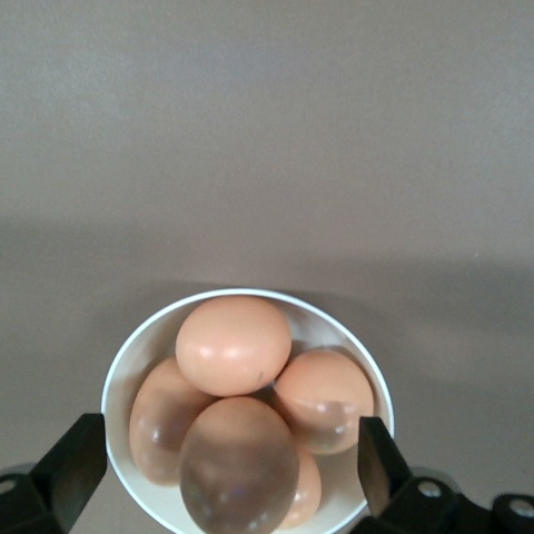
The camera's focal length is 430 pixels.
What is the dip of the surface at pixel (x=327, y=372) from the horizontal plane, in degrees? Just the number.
55
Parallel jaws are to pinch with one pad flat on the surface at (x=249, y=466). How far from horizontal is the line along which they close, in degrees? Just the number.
46
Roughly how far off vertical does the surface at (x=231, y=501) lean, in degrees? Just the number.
72
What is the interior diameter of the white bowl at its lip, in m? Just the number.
0.112
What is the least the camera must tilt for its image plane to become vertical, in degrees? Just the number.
78
